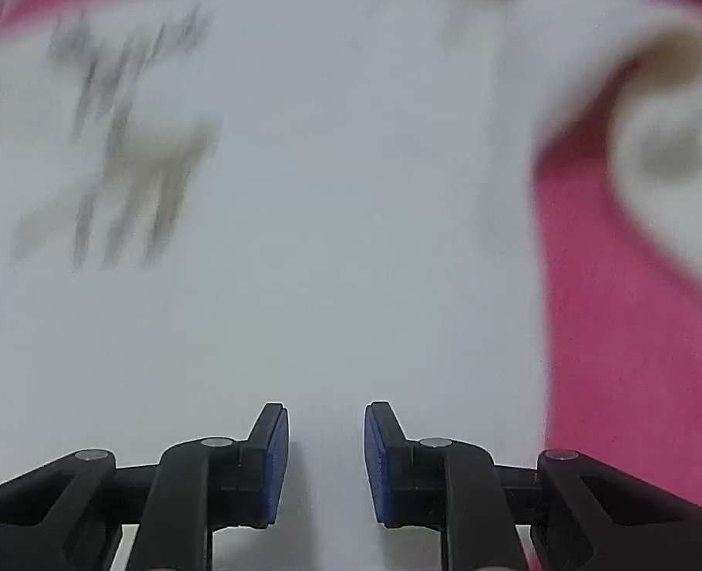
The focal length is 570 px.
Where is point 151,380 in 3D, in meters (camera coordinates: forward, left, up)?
(0.217, 0.079, -0.038)

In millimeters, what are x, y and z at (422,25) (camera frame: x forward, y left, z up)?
(314, -43, 153)

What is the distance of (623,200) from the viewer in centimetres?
23.9

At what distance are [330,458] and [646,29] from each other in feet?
0.718

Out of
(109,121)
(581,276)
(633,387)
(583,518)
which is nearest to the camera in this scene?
(583,518)

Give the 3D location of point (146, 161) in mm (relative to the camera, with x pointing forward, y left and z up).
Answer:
(283, 107, 65)

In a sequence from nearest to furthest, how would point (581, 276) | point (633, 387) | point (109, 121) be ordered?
point (633, 387)
point (581, 276)
point (109, 121)

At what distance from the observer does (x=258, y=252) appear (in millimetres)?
249

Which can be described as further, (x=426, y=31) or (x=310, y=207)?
(x=426, y=31)

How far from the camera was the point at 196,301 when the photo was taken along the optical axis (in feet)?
0.781

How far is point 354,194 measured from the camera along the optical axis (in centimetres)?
25.8

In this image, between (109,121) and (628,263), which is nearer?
(628,263)

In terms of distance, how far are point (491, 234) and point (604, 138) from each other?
3.63 inches

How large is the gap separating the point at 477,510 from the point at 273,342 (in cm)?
15.3

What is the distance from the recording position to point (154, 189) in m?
0.278

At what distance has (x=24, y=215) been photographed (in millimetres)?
282

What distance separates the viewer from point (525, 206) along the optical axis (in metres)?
0.230

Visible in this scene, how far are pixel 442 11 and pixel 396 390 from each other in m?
0.238

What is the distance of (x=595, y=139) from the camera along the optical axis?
0.265 m

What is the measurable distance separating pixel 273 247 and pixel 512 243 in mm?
101

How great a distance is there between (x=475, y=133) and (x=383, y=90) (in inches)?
2.30

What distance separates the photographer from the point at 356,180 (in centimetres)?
26.3
